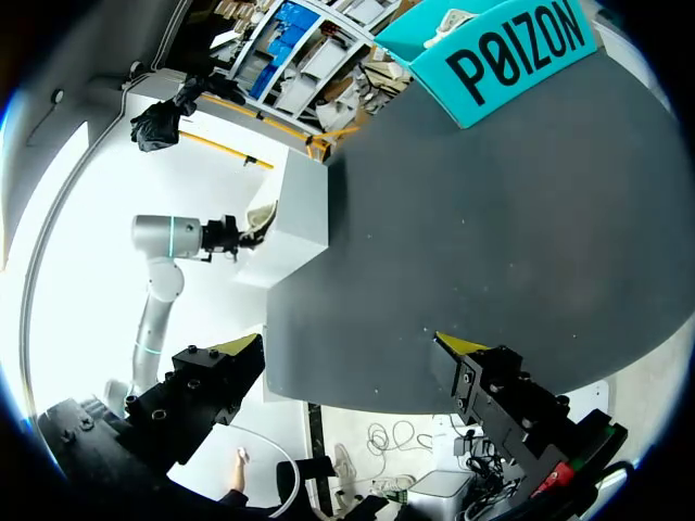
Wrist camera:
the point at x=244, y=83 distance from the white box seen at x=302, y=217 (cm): 257.5
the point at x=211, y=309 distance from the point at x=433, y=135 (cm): 149.5
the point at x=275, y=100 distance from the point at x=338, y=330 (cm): 284.1
